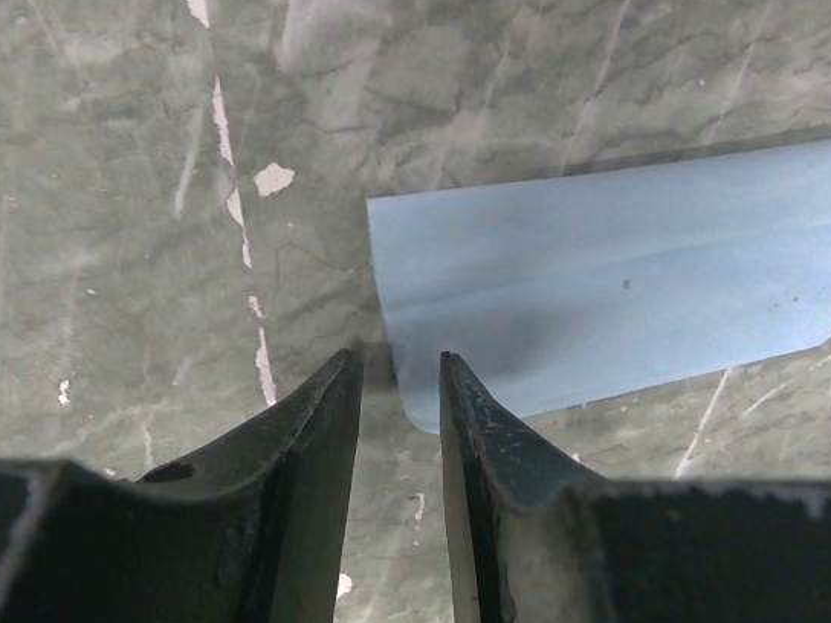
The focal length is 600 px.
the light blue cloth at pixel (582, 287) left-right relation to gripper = Right.
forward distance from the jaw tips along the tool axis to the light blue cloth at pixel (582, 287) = 0.021 meters.
